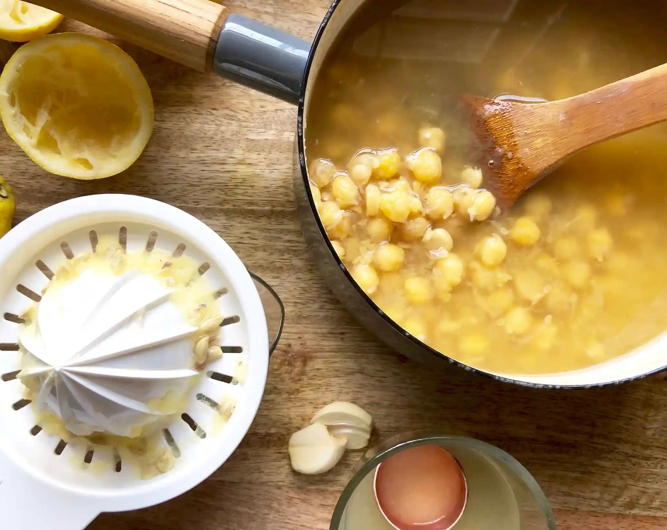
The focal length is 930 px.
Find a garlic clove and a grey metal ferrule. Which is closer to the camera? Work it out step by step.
Garlic clove: at (343, 415), depth: about 41.1 cm
Grey metal ferrule: at (261, 57), depth: about 34.3 cm
Depths: 34.3 < 41.1
Closer to the camera: grey metal ferrule
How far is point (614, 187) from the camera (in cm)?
41.0
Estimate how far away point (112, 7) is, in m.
0.347
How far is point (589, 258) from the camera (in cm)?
40.6
